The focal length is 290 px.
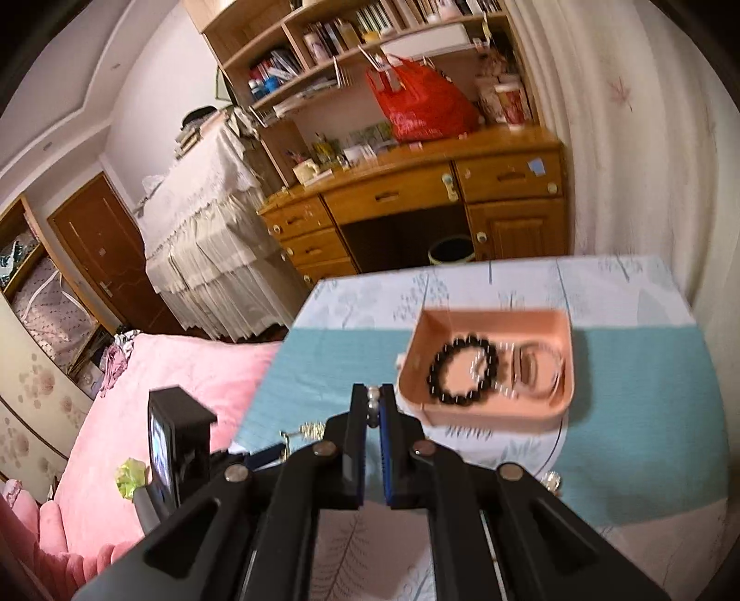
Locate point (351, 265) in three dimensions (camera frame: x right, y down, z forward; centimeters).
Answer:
(-8.7, -22.4, 119.5)

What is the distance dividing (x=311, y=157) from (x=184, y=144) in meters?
0.796

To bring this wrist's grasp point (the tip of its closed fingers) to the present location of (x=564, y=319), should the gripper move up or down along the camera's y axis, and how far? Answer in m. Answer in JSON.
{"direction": "up", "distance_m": 0.035}

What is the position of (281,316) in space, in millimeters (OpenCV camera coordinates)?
(-470, -8, 1419)

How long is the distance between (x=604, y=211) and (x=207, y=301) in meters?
1.935

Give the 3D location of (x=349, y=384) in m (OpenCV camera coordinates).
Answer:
(-0.030, 0.089, 0.368)

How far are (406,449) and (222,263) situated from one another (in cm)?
149.2

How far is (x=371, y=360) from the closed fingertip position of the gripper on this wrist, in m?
0.254

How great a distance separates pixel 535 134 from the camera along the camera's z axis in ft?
2.101

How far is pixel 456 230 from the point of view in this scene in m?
1.288

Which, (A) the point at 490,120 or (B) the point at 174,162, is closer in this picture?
(A) the point at 490,120

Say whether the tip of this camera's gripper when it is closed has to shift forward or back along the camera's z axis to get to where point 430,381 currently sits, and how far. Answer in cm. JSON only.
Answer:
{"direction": "forward", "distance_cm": 17.9}

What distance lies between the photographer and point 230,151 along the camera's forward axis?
1045 millimetres

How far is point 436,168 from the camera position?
765 mm

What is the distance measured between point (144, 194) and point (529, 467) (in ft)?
8.455

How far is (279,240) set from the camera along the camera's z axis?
1.211 metres

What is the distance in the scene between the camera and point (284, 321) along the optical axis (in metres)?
1.441

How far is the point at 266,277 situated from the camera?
51.43 inches

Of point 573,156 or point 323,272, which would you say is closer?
point 573,156

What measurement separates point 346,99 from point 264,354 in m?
1.247

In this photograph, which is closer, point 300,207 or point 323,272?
point 300,207

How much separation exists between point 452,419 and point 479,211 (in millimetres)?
770

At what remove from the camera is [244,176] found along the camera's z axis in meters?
1.134

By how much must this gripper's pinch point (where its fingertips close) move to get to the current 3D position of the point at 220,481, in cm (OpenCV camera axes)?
(-4.2, 0.7, -7.0)

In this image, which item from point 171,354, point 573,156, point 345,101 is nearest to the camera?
point 573,156

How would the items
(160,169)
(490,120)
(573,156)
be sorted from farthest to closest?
(160,169) → (490,120) → (573,156)

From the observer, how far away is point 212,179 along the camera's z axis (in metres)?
1.110
